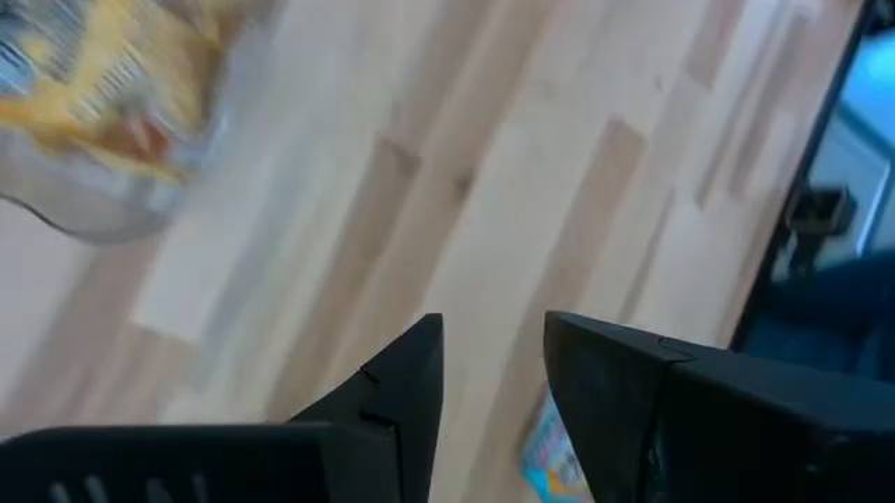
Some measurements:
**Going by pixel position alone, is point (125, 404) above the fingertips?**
No.

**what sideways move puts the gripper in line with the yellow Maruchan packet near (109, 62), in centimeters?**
17.5 cm left.

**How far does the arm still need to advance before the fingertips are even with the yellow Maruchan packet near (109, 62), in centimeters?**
13.7 cm.

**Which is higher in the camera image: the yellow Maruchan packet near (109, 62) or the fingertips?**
The yellow Maruchan packet near (109, 62).

